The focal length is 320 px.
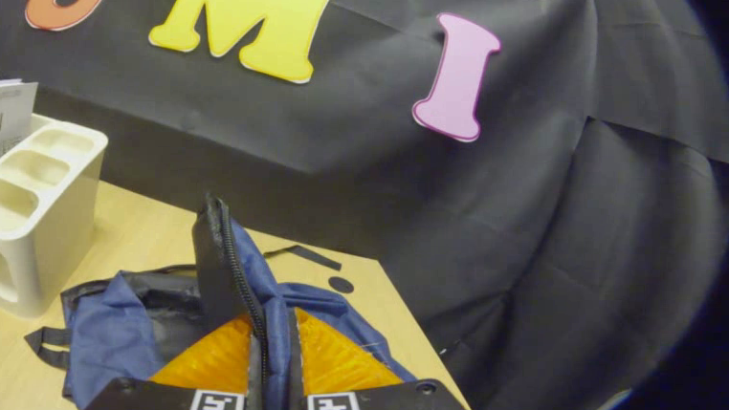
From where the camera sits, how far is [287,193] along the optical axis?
620mm

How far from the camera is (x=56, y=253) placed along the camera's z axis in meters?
0.211

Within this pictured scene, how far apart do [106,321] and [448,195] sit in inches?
26.82

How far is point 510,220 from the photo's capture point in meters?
0.740

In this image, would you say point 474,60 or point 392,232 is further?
point 392,232

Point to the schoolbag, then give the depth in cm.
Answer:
(115, 323), 22.4 cm

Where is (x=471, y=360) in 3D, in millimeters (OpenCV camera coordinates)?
(355, 507, 789)

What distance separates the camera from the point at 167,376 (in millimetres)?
69

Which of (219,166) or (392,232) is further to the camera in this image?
(392,232)

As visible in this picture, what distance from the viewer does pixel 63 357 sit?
15.8cm

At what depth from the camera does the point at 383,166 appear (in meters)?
0.642

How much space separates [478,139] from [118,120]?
0.771 metres

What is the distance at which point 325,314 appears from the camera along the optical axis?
1.349 ft

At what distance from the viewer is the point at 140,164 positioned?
51.5 centimetres

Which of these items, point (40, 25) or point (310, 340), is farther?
point (40, 25)

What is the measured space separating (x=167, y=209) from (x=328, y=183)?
0.338m

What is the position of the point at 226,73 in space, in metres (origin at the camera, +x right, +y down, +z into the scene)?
(-0.249, -0.294, 0.515)

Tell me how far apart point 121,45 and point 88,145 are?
36.2cm
